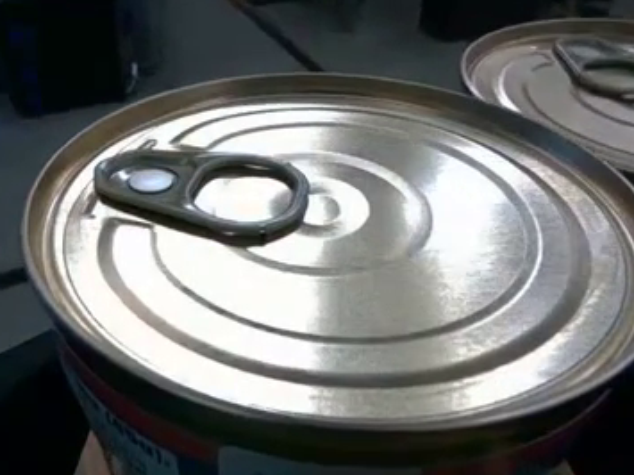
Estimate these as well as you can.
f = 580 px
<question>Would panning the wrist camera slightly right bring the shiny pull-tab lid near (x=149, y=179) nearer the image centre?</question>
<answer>No</answer>
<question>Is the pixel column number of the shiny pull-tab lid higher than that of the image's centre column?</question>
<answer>No</answer>
